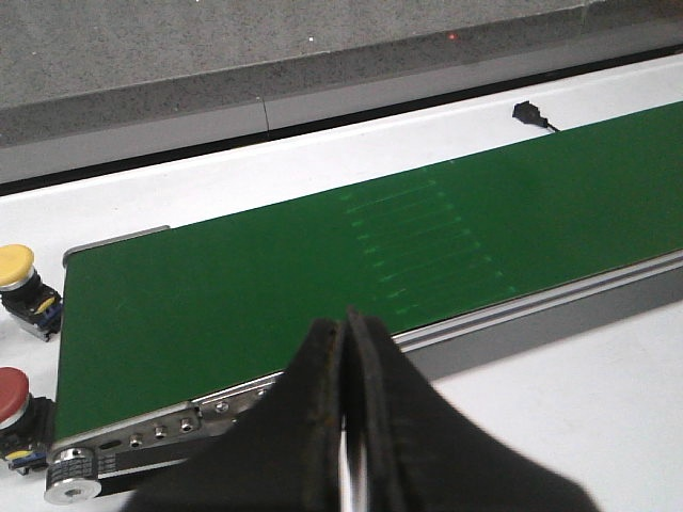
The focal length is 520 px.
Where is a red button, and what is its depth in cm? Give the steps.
Position in the image: (13, 379)
Opposite edges: (14, 368), (14, 414)
Apparent size = 414 - 368 = 46 px
Physical size ≈ 2.8 cm
Depth = focal length · physical size / apparent size = 520 · 2.8 / 46 = 31.7 cm
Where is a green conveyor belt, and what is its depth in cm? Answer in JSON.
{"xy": [181, 314], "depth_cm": 34.7}
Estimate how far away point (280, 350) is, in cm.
32.4
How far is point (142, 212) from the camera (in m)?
0.52
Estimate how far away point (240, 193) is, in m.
0.53
